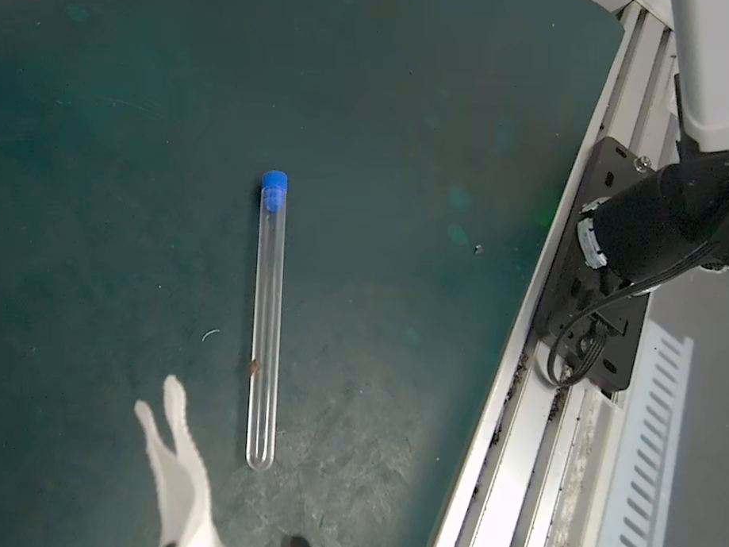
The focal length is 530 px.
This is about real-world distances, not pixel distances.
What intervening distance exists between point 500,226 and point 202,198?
215mm

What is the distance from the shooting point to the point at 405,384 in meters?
0.325

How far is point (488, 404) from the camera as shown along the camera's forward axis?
0.349 m

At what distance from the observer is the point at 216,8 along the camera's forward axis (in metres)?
0.360

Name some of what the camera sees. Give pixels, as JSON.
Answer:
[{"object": "white cloth", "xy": [192, 524]}]

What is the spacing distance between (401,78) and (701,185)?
0.196 meters

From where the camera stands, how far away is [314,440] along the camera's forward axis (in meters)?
0.285

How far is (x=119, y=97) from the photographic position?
29.8 cm

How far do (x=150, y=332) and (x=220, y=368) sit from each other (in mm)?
41

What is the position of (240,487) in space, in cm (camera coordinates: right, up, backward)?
(-6.2, -9.9, -25.7)

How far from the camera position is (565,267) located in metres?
0.414

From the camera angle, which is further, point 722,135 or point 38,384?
point 722,135

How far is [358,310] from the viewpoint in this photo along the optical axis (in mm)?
328

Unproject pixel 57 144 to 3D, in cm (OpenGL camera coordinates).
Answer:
(-17.1, 6.8, -26.8)

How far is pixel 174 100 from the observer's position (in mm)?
317

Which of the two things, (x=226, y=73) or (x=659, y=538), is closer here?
(x=226, y=73)

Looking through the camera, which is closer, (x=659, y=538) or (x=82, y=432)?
(x=82, y=432)

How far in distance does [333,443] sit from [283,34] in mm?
265
